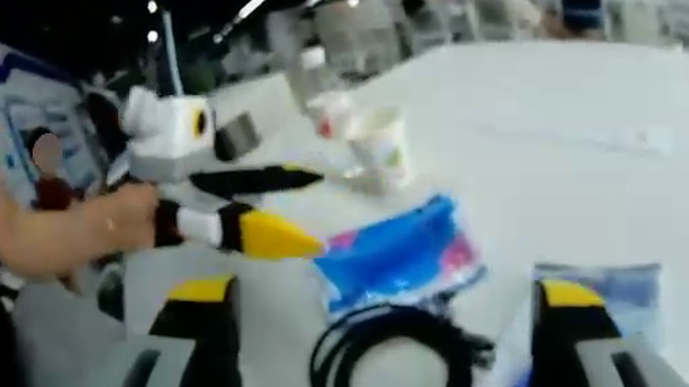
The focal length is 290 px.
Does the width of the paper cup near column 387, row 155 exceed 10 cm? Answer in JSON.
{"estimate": false}

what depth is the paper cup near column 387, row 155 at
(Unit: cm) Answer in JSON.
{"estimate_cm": 31.2}

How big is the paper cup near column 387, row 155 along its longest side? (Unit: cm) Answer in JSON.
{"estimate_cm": 9.8}

